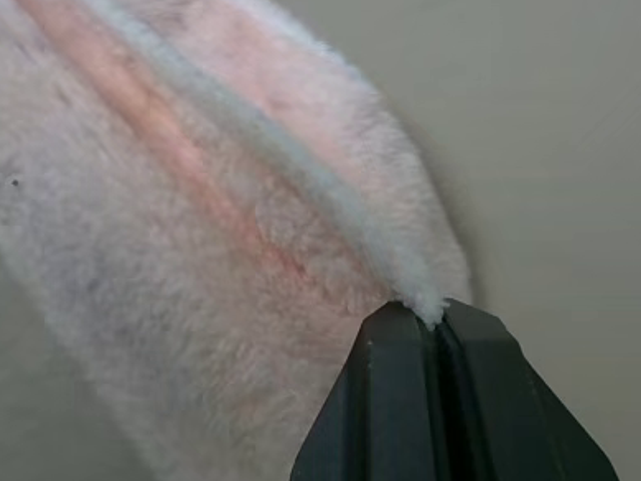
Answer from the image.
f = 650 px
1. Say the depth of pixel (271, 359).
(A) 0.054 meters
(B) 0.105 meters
B
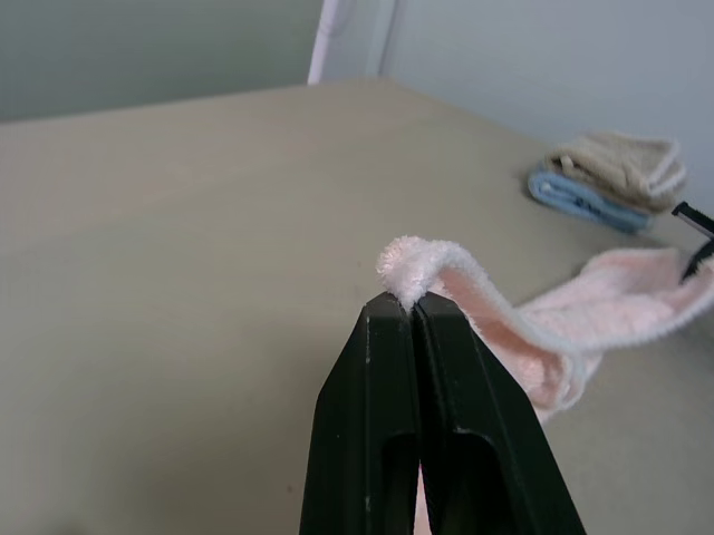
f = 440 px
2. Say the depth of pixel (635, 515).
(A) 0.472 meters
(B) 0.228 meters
B
